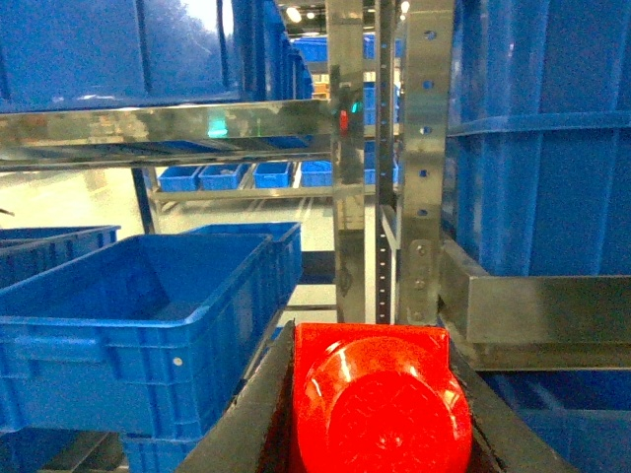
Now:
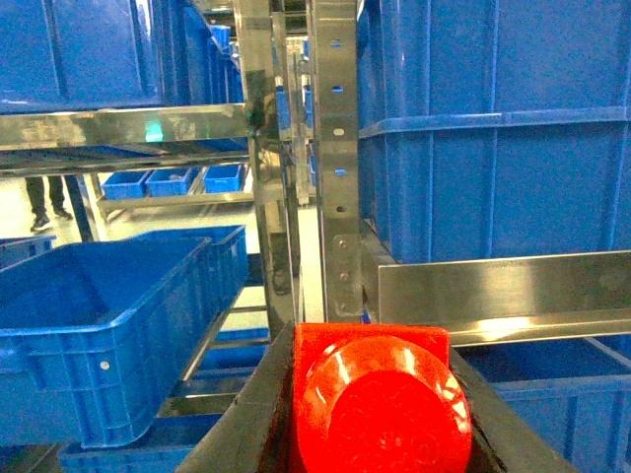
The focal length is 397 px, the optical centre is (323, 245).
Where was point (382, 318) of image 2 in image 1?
[470, 332]
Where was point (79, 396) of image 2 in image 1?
[152, 390]
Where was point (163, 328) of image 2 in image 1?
[230, 326]
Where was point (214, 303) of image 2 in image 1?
[272, 300]
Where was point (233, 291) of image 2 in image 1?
[288, 288]
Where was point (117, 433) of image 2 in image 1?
[186, 429]
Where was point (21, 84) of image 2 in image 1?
[109, 79]
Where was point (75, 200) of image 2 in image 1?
[140, 192]
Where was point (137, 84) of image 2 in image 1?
[219, 79]
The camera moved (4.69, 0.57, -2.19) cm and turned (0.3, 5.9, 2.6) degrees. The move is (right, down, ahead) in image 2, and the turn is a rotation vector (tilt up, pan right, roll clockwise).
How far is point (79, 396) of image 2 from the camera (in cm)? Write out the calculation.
Same point in image 1: (152, 390)
Lens distortion: small
Without the rotation = (152, 390) rotated by (-0.3, -5.9, -2.6) degrees = (108, 409)
Parallax in x = 108 - 79 = 29 px
Pixels from centre = 108 - 323 = -215 px
Depth = (focal length * move right - pixels from centre * move ahead) / parallax = (397 * 4.69 - (-215) * (-2.19)) / 29 = (1861.93 - 470.85) / 29 = 1391.08 / 29 = 48.0 cm
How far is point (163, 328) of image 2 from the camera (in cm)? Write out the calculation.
Same point in image 1: (230, 326)
Lens distortion: small
Without the rotation = (230, 326) rotated by (-0.3, -5.9, -2.6) degrees = (190, 336)
Parallax in x = 190 - 163 = 27 px
Pixels from centre = 190 - 323 = -133 px
Depth = (focal length * move right - pixels from centre * move ahead) / parallax = (397 * 4.69 - (-133) * (-2.19)) / 27 = (1861.93 - 291.27) / 27 = 1570.66 / 27 = 58.2 cm
